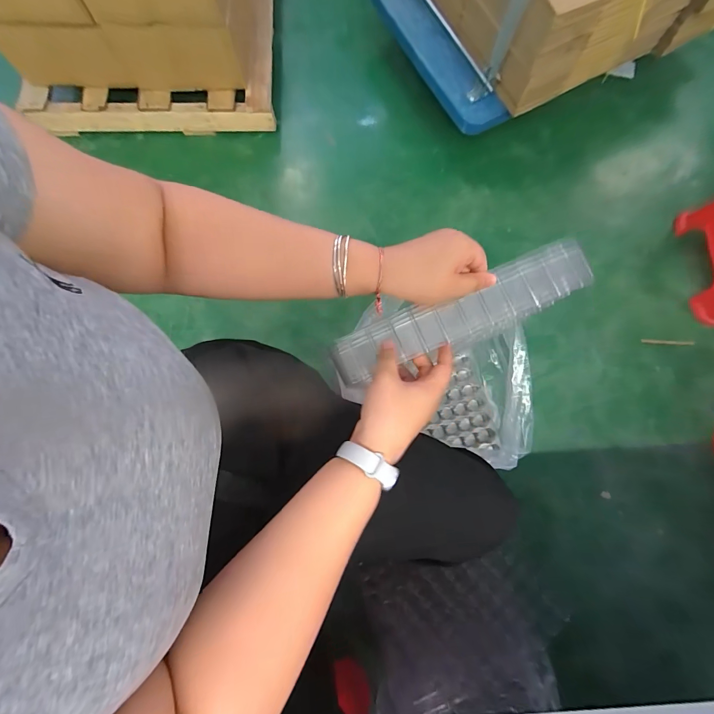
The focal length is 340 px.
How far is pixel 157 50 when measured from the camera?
97.4 cm

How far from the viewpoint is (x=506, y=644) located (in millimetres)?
807

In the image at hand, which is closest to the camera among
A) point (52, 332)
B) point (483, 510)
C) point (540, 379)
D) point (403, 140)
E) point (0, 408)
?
point (0, 408)

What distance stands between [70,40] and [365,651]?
5.770 ft

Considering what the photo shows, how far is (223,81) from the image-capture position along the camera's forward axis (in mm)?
1075

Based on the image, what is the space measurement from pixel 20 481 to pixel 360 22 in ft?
6.149

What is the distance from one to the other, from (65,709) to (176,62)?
1.395m

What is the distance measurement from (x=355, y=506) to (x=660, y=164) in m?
1.588

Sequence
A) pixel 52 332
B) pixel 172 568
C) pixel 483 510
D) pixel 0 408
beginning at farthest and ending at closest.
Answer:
pixel 483 510
pixel 172 568
pixel 52 332
pixel 0 408

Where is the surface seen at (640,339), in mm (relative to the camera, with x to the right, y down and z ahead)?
(850, -52, 1031)

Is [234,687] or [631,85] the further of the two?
[631,85]

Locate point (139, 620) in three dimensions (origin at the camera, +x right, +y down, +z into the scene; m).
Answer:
(-0.104, 0.125, 0.164)

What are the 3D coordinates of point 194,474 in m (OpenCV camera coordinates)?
(-0.096, 0.070, 0.204)

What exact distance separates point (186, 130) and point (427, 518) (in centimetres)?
136.9

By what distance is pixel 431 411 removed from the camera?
1.085 ft

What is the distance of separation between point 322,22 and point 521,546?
190.1 cm

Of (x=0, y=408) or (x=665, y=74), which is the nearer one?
(x=0, y=408)

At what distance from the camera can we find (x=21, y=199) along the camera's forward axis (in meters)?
0.179

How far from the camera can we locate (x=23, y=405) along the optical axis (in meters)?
0.143

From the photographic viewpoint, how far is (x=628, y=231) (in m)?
1.086

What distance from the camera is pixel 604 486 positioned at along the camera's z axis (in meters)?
0.985

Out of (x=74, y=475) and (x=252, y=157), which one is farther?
(x=252, y=157)

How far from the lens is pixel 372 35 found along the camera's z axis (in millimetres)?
1366
